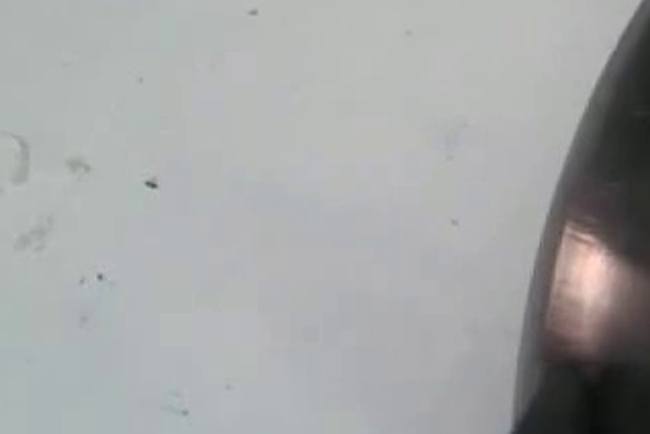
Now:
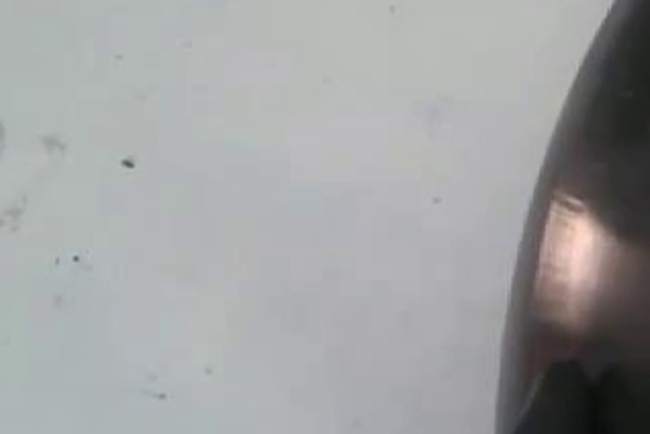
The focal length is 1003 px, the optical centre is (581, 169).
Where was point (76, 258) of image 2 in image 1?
[101, 277]
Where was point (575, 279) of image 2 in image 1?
[589, 297]
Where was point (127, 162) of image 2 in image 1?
[150, 183]
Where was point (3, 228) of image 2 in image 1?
[26, 246]
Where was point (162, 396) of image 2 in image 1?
[181, 412]
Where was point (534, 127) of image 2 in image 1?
[546, 150]
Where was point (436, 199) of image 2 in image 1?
[450, 220]
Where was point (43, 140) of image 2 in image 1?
[67, 160]
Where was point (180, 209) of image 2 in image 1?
[200, 229]
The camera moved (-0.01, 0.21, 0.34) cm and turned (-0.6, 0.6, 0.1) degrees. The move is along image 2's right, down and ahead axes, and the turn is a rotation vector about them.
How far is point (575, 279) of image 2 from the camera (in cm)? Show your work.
In image 1: (589, 297)
Lens distortion: small
Without the rotation = (589, 297) rotated by (0.6, -0.6, -0.1) degrees = (579, 286)
Shift in y = 286 − 279 = 7 px, too small to triangulate
Depth by eye ≈ 15.1 cm
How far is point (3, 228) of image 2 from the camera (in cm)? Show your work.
In image 1: (26, 246)
Lens distortion: too large to triangulate
Depth by eye ≈ 19.9 cm
